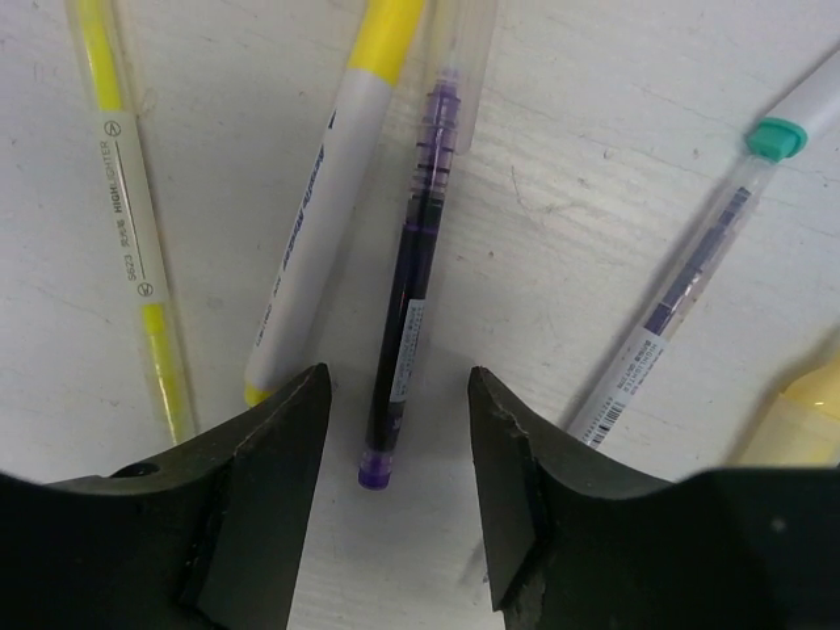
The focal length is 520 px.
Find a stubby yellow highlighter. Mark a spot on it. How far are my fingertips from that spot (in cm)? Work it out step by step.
Where the fingertips would meet: at (398, 380), depth ≈ 14.9 cm
Stubby yellow highlighter: at (126, 196), depth ≈ 13.2 cm
Forward = object depth - fingertip depth = 13.2 - 14.9 = -1.7 cm
Right of the fingertips ≈ -7.0 cm
Down from the fingertips ≈ -4.9 cm
Distance = √(forward² + right² + down²) = √((-1.7)² + (-7.0)² + (-4.9)²) = 8.7 cm
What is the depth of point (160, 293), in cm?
13.8
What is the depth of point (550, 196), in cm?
13.9
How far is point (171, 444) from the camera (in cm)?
15.3
